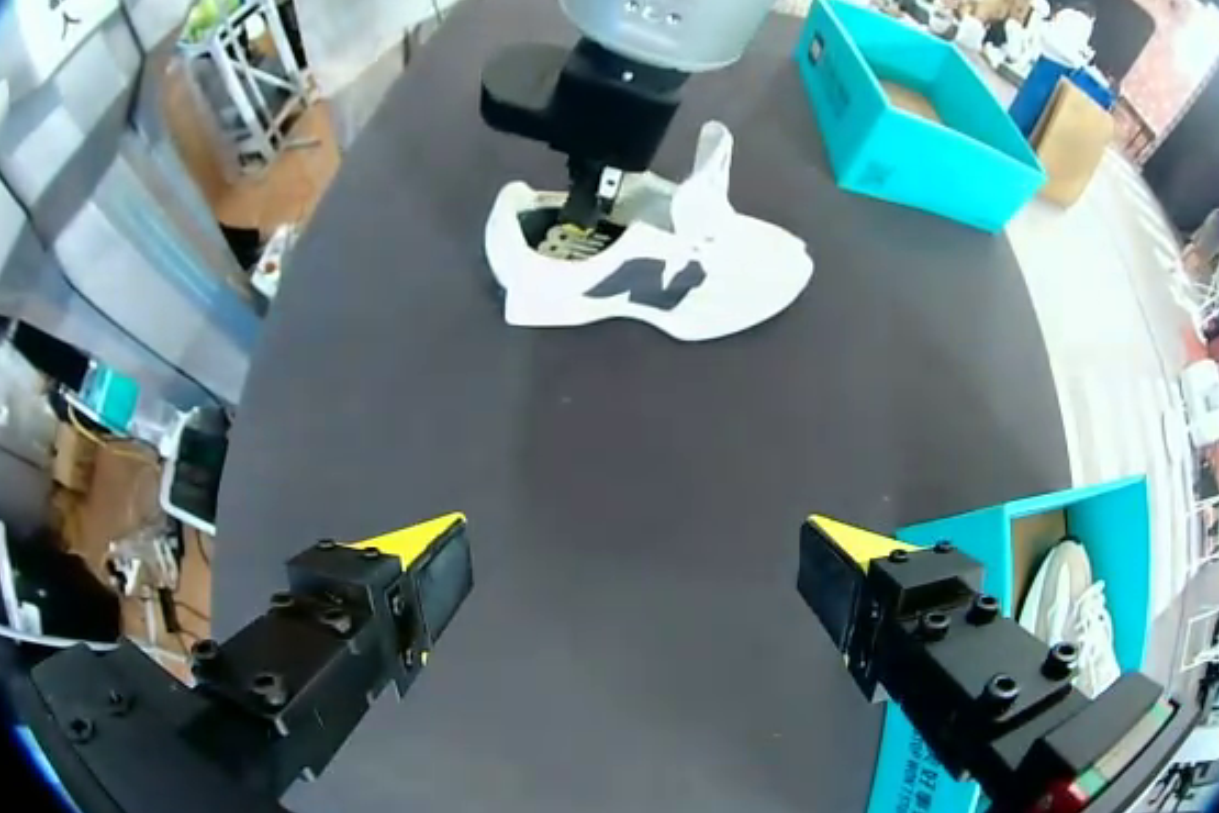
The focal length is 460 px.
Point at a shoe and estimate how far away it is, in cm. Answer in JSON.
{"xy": [690, 266], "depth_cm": 36.1}
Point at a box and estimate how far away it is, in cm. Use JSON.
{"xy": [965, 165], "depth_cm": 43.7}
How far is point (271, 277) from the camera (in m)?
0.793
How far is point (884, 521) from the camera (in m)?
0.357
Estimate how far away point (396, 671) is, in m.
0.061
